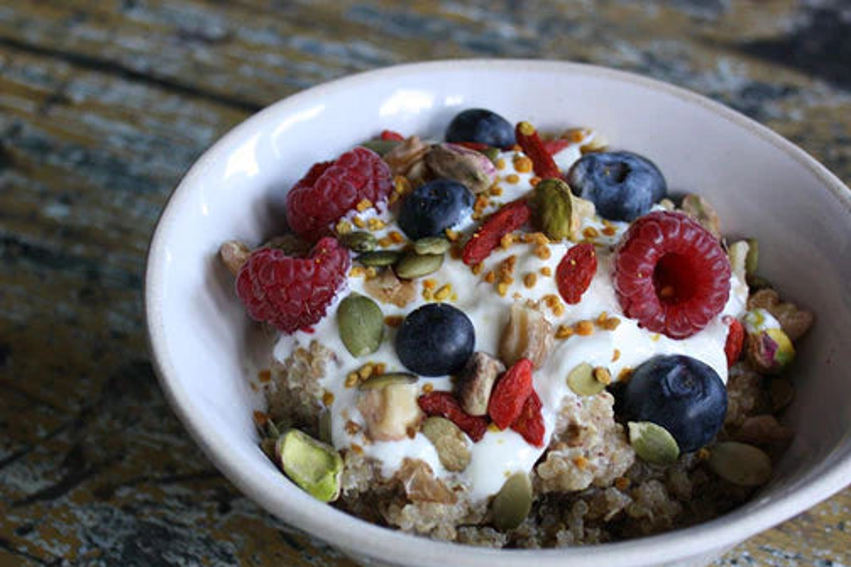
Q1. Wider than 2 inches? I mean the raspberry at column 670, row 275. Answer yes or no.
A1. No

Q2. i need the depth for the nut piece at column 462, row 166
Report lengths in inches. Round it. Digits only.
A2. 11

